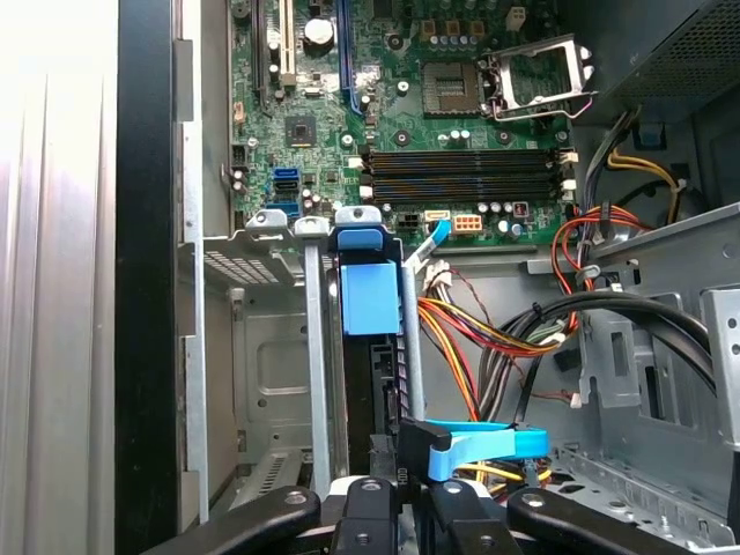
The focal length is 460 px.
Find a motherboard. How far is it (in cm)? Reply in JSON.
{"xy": [361, 97], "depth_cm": 32.8}
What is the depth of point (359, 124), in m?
0.326
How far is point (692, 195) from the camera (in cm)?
34.3
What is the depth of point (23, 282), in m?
0.313
